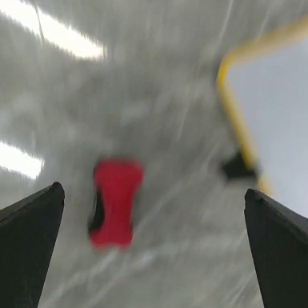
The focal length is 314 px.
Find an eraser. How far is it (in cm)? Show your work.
Position in the image: (115, 204)
Edges: (111, 246), (120, 159)
Apparent size = √((120 - 111)² + (246 - 159)²) = 87 px
Physical size ≈ 7.3 cm
Distance from the camera = focal length · physical size / apparent size = 314 · 7.3 / 87 = 26.3 cm
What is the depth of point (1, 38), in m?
0.223
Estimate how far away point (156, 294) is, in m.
0.305
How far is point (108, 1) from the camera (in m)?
0.235
